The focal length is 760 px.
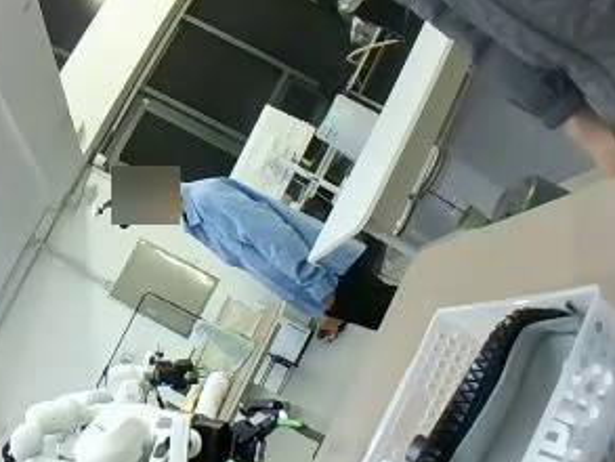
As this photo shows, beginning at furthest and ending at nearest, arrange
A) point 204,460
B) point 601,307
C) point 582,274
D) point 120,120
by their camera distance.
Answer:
1. point 120,120
2. point 204,460
3. point 582,274
4. point 601,307

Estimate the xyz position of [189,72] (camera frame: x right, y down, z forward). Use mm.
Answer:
(-812, -1146, 5307)

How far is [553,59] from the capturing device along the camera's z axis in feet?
2.136

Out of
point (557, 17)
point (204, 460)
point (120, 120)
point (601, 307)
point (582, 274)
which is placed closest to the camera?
point (601, 307)

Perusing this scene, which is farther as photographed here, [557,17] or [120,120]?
[120,120]

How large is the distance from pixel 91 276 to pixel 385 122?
10.597 ft

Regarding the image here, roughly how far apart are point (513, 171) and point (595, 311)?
2.775 metres

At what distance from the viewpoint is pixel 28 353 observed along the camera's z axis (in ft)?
15.797

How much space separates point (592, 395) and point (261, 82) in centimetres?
509.6

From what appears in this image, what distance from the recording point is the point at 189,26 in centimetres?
528.7

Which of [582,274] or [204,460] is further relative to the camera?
[204,460]

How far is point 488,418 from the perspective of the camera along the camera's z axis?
481 mm

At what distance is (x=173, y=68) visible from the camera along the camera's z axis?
5291 mm

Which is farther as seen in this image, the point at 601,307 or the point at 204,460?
the point at 204,460

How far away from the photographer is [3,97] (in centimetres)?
358.2

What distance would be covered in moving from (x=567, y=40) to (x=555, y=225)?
217 millimetres

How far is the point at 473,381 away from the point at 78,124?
4.795 metres

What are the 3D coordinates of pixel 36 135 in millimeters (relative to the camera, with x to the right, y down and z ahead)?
(-1585, -602, 4291)

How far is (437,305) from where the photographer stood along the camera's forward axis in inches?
38.09

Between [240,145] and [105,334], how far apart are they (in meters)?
1.633

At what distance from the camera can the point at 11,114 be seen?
3.811m

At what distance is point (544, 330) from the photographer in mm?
491

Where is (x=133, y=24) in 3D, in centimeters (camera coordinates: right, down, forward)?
(-112.8, -141.6, 489.3)
